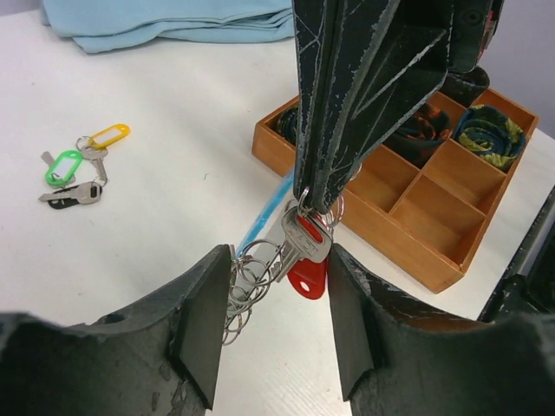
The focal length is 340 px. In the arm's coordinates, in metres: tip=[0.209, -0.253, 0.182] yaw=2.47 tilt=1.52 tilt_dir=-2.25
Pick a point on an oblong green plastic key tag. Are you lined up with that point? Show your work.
Oblong green plastic key tag: at (64, 166)
Spot straight below the gripper: (277, 251)
Error right in the picture ≈ -0.200 m
Error up in the picture ≈ 0.169 m
Picture right, in the arm's axes = (cos(yaw), sin(yaw)) = (cos(2.47), sin(2.47)) = (-0.783, 0.622)
Picture up, in the arm's axes = (-sin(yaw), cos(yaw)) = (-0.622, -0.783)
Move = error right · picture right + error up · picture up = -0.200 · (-0.783, 0.622) + 0.169 · (-0.622, -0.783) = (0.051, -0.257) m
New position = tip + move = (0.209, -0.253) + (0.051, -0.257) = (0.260, -0.510) m
Length of the move = √(0.051² + (-0.257)²) = 0.262 m
Lined up (within 0.02 m)? 0.262 ≥ 0.02, so no
